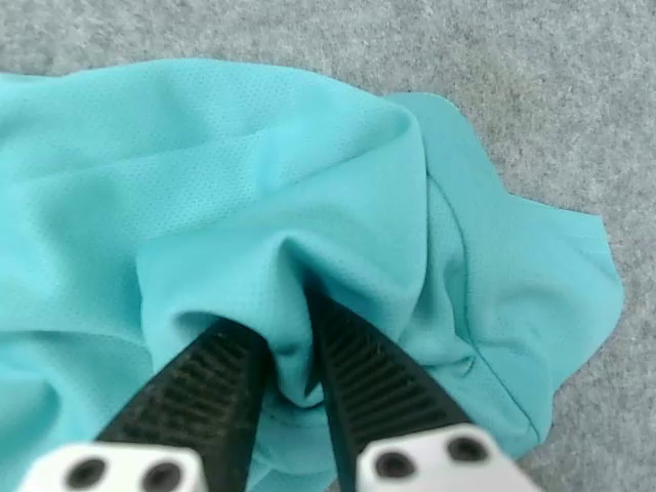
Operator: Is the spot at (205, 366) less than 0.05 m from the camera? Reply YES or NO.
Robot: NO
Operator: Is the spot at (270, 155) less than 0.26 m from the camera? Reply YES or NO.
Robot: YES
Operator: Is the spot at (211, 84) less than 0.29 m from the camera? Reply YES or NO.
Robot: YES
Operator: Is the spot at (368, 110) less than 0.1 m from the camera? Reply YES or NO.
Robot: NO
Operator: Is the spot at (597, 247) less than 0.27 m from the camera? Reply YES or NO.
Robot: YES
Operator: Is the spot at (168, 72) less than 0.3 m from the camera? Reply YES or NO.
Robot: YES
